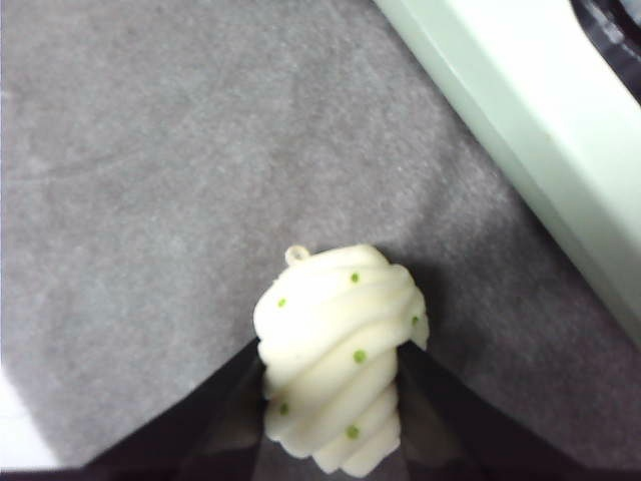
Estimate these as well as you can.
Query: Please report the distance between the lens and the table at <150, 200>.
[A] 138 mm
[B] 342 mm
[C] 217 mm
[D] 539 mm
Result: A
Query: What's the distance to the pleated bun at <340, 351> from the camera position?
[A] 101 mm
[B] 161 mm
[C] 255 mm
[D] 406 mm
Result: A
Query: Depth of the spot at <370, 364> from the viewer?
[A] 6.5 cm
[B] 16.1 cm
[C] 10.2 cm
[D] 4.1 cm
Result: C
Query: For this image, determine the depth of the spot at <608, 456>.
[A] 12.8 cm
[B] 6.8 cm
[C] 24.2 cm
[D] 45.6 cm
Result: A
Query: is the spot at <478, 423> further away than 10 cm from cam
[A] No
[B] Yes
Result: A
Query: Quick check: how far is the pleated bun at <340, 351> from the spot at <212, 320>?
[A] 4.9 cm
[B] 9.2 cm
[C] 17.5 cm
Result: A
